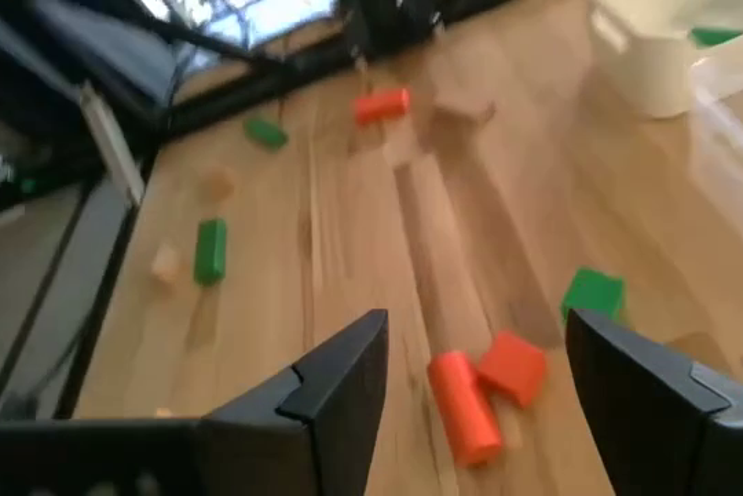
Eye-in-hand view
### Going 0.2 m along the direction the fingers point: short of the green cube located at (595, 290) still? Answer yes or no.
No.

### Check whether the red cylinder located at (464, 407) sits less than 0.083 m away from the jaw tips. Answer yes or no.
No.

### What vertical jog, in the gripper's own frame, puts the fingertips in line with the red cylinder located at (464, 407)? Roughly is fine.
For the arm to point straight at the red cylinder located at (464, 407), its up/down shift in the tool frame is 0.12 m down.

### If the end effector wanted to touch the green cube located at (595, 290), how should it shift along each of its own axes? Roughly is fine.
The TCP reaches the green cube located at (595, 290) after a tool-frame translation of 0.08 m to the right, 0.06 m down and 0.15 m forward.

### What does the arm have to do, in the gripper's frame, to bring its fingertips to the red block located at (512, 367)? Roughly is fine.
The end effector reaches the red block located at (512, 367) with its fingertips after moving 0.03 m to the right, 0.10 m down and 0.12 m forward.

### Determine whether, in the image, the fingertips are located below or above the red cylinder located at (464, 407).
In the image, the fingertips are above the red cylinder located at (464, 407).

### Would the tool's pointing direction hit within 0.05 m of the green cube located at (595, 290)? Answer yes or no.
No.

